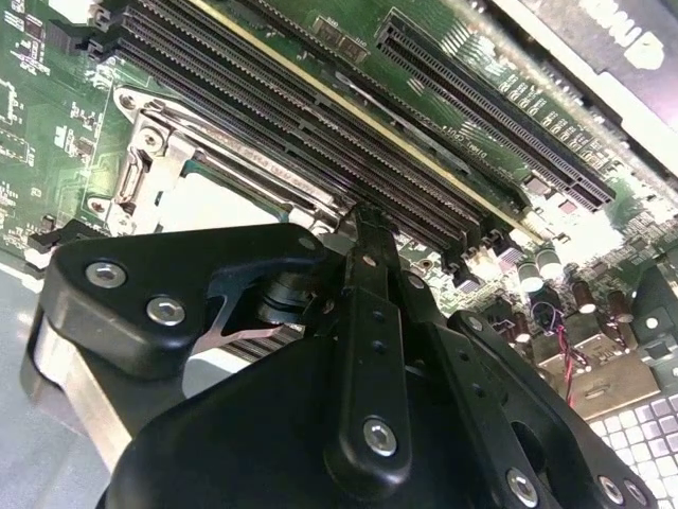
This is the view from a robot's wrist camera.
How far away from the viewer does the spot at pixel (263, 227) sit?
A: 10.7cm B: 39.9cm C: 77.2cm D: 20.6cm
A
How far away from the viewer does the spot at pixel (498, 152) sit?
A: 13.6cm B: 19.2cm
A
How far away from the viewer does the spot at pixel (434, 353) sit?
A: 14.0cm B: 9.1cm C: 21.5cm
B
